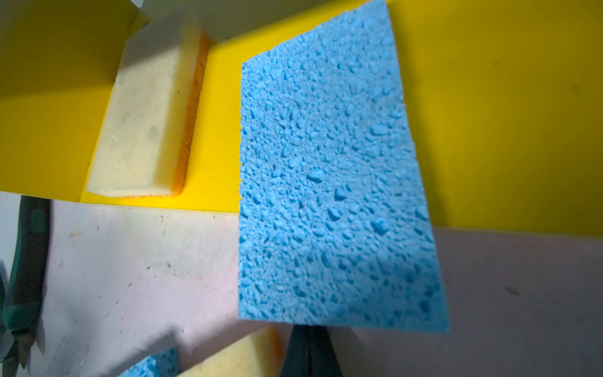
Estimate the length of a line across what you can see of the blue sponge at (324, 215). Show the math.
Physical size ≈ 11.4 cm
Edges: (291, 38), (346, 326)
Size in the image = √((346 - 291)² + (326 - 38)²) = 293 px
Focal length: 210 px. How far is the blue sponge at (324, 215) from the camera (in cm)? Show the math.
Distance = focal length · physical size / size in the image = 210 · 11.4 / 293 = 8.2 cm
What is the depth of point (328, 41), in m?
0.09
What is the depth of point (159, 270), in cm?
14.8
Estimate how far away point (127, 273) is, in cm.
16.2
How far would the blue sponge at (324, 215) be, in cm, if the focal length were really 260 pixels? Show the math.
Distance = focal length · physical size / size in the image = 260 · 11.4 / 293 = 10.1 cm
